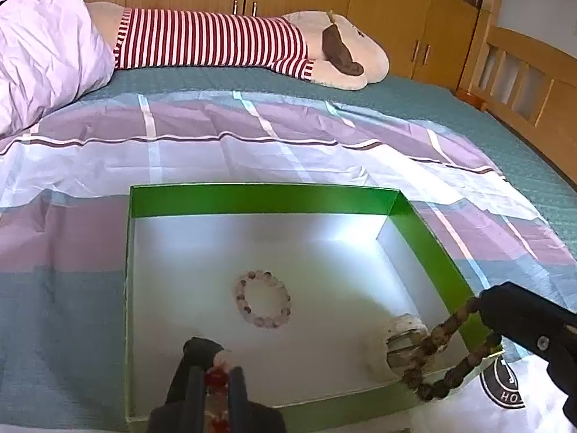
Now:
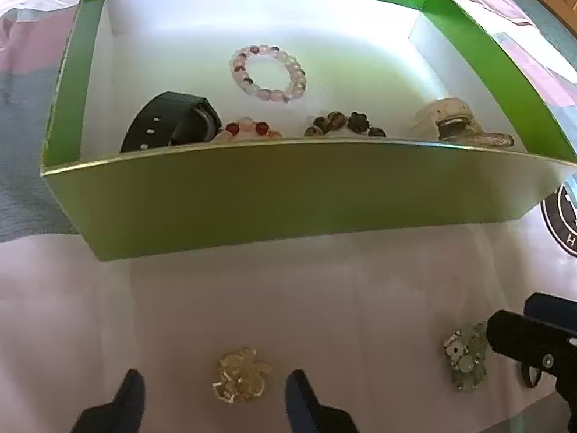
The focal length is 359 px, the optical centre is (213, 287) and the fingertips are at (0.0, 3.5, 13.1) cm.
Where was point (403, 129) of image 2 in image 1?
[364, 339]
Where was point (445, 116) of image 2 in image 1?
[394, 334]
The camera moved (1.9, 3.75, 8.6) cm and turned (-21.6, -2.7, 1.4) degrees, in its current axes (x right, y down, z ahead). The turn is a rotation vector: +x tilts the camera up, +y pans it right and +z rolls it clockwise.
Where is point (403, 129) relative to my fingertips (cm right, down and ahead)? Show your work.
Match in image 1: (364, 339)
Lens distortion: too large to triangulate
Depth ~ 20.0 cm
Right of the camera ~ 12.8 cm
Down from the camera ~ -10.6 cm
From the fingertips = (right, down, depth) - fingertips = (12.8, -10.6, 20.0) - (0.0, 3.5, 13.1) = (12.8, -14.1, 6.9) cm
If I closed now, would that point be between the fingertips? no
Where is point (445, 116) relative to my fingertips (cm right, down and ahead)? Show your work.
Match in image 1: (394, 334)
Lens distortion: too large to triangulate
Depth ~ 16.1 cm
Right of the camera ~ 13.6 cm
Down from the camera ~ -10.0 cm
From the fingertips = (right, down, depth) - fingertips = (13.6, -10.0, 16.1) - (0.0, 3.5, 13.1) = (13.6, -13.5, 3.0) cm
If I closed now, would that point be between the fingertips? no
